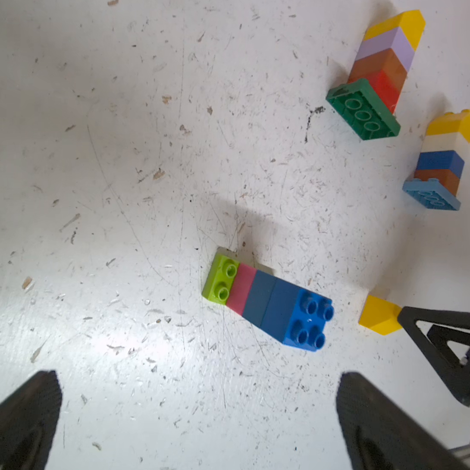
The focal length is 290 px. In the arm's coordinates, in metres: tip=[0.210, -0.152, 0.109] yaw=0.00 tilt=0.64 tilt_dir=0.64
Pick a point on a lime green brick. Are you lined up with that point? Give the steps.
Lime green brick: at (224, 266)
Going straight down, the gripper lands at: (117, 296)
Error right in the image ≈ 0.072 m
Error up in the image ≈ 0.012 m
Image right, in the arm's axes = (cos(yaw), sin(yaw)) = (cos(0.00), sin(0.00)) = (1.000, 0.000)
Image up, in the arm's axes = (-sin(yaw), cos(yaw)) = (0.000, 1.000)
Move = error right × image right + error up × image up = 0.072 × (1.000, 0.000) + 0.012 × (0.000, 1.000) = (0.072, 0.012) m
Goal = tip + move = (0.210, -0.152) + (0.072, 0.012) = (0.282, -0.140) m
Length of the move = √(0.072² + 0.012²) = 0.073 m
Lined up (within 0.02 m)? 0.073 ≥ 0.02, so no
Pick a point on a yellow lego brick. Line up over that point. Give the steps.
Yellow lego brick: at (379, 314)
Going straight down, the gripper lands at: (117, 296)
Error right in the image ≈ 0.260 m
Error up in the image ≈ -0.058 m
Image right, in the arm's axes = (cos(yaw), sin(yaw)) = (cos(0.00), sin(0.00)) = (1.000, 0.000)
Image up, in the arm's axes = (-sin(yaw), cos(yaw)) = (0.000, 1.000)
Move = error right × image right + error up × image up = 0.260 × (1.000, 0.000) + (-0.058) × (0.000, 1.000) = (0.260, -0.058) m
Goal = tip + move = (0.210, -0.152) + (0.260, -0.058) = (0.470, -0.210) m
Length of the move = √(0.260² + (-0.058)²) = 0.266 m
Lined up already (within 0.02 m)? 0.266 ≥ 0.02, so no
